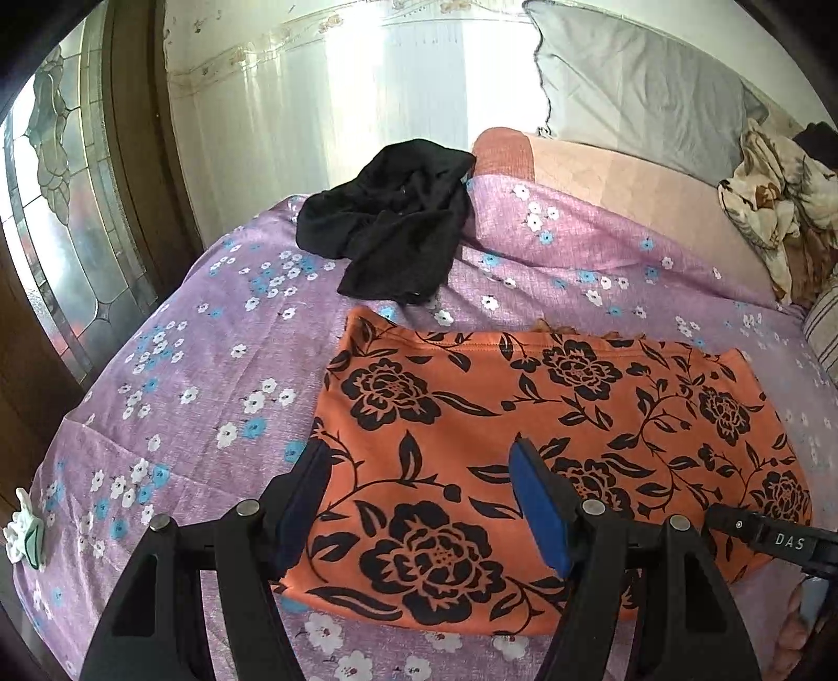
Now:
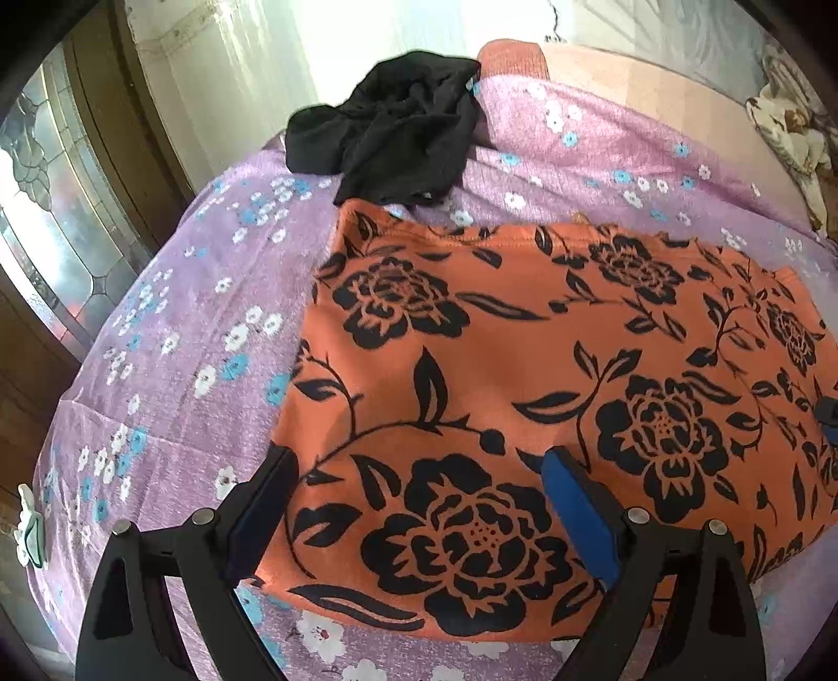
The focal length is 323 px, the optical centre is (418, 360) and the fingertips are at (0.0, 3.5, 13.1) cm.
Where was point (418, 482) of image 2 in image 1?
[398, 519]
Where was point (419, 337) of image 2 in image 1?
[404, 423]
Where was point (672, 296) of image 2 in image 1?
[606, 392]
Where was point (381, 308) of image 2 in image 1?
[378, 401]
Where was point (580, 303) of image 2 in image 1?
[526, 402]
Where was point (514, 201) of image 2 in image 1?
[489, 303]
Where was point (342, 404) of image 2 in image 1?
[349, 467]
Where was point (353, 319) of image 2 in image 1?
[357, 407]
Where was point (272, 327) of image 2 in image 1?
[286, 399]
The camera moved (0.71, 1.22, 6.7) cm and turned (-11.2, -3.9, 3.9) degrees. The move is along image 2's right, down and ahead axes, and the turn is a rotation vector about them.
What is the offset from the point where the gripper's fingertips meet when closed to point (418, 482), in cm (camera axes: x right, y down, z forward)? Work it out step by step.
Match in image 1: (398, 519)
Lens distortion: too large to triangulate
Depth ≈ 11.7 cm
Right of the camera ≈ 0.0 cm
Down from the camera ≈ 4.6 cm
From the fingertips = (right, down, depth) − fingertips = (0.0, 4.6, 11.7) − (0.0, 3.5, 13.1) = (0.0, 1.1, -1.4) cm
Between the fingers? yes
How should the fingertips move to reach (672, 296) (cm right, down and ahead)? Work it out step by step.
Match in image 1: (606, 392)
Lens distortion: too large to triangulate
Depth ≈ 16.6 cm
Right of the camera ≈ 17.3 cm
Down from the camera ≈ -4.4 cm
From the fingertips = (right, down, depth) − fingertips = (17.3, -4.4, 16.6) − (0.0, 3.5, 13.1) = (17.3, -7.9, 3.5) cm
Between the fingers? no
